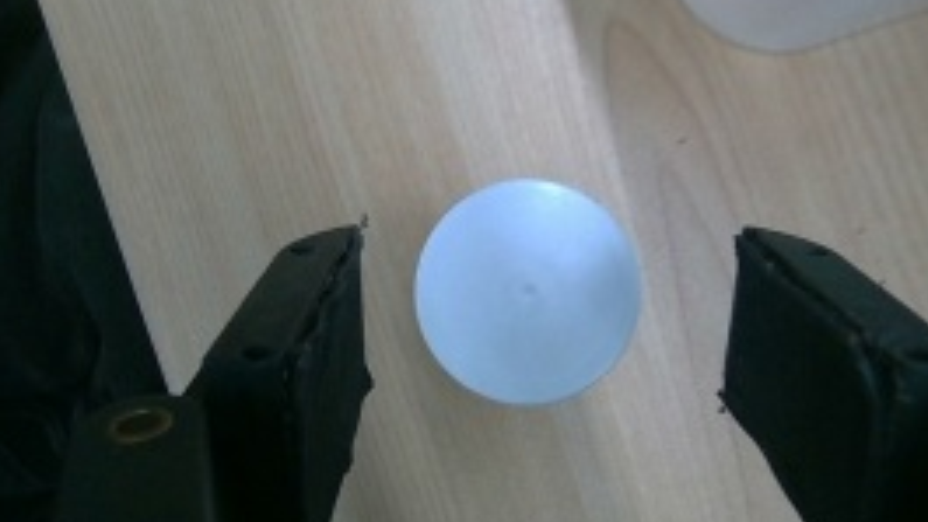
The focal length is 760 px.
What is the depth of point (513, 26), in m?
0.190
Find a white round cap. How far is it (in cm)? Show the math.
Position in the image: (527, 271)
Endpoints: (528, 180), (528, 404)
Span in pixels = 404 - 180 = 224 px
True span: about 3.9 cm
Distance from the camera = focal length * true span / span in pixels = 760 * 3.9 / 224 = 13.2 cm
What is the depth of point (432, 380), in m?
0.188
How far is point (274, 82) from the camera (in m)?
0.189
